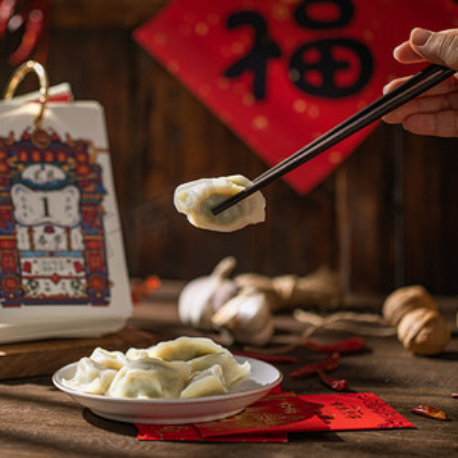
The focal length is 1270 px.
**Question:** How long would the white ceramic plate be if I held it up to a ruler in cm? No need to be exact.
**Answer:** 14 centimetres

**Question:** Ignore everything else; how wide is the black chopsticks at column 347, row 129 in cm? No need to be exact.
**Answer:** 1 centimetre

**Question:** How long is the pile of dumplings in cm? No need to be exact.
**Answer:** 12 centimetres

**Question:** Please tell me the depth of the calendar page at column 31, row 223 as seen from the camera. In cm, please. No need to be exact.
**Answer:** 103 centimetres

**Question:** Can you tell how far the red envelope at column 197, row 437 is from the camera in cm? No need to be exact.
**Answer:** 81 centimetres

